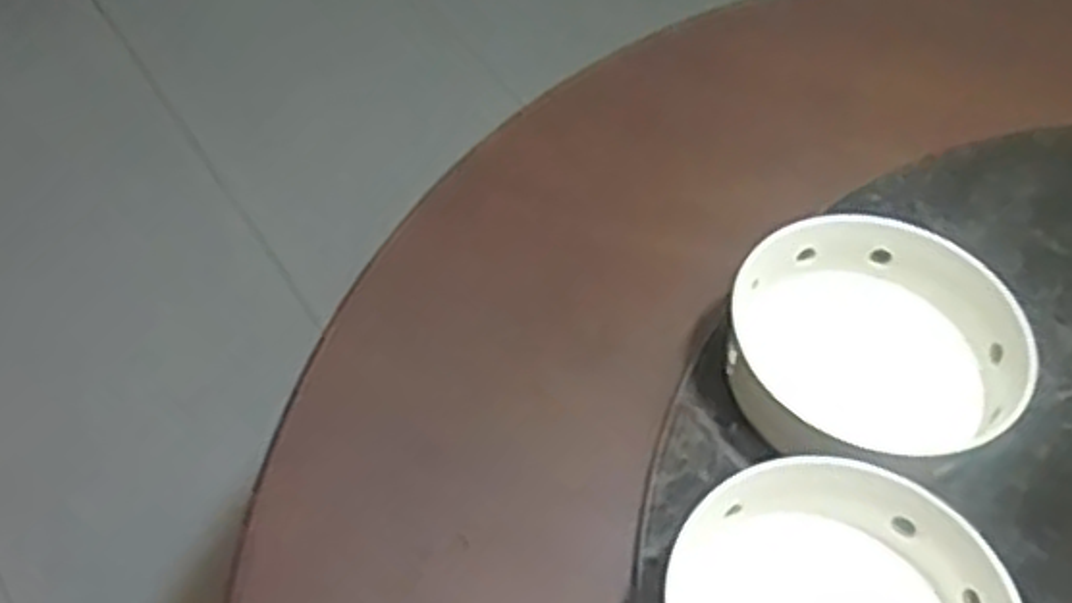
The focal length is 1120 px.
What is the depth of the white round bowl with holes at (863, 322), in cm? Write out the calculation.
Endpoints: (725, 345), (1037, 345)
Real size ≈ 25.4 cm
Size in the image = 1037 - 725 = 312 px
Distance = focal length × real size / size in the image = 1120 × 25.4 / 312 = 91.2 cm
